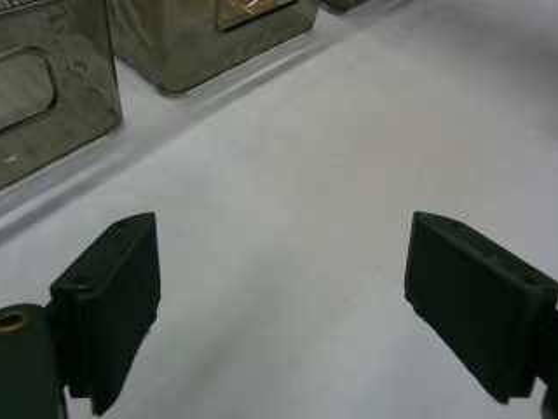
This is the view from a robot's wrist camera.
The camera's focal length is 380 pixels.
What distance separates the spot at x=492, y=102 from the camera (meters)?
~0.292 meters
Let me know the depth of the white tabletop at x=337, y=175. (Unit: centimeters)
~21.5 centimeters
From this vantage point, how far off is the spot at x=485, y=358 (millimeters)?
~78 millimeters
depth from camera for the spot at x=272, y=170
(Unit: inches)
~8.2 inches
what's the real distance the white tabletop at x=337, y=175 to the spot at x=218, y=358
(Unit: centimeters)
~11.8 centimeters
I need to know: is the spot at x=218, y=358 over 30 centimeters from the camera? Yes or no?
no
